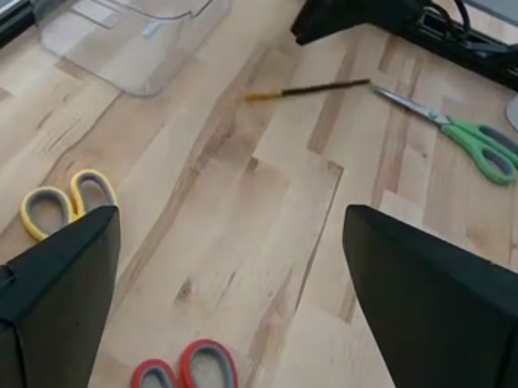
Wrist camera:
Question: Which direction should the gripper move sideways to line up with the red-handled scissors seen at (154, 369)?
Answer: left

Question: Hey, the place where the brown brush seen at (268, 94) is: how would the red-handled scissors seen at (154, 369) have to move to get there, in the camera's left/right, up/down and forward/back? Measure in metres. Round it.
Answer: 0.11 right; 0.20 up; 0.20 forward

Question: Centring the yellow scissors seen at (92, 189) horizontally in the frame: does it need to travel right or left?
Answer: right

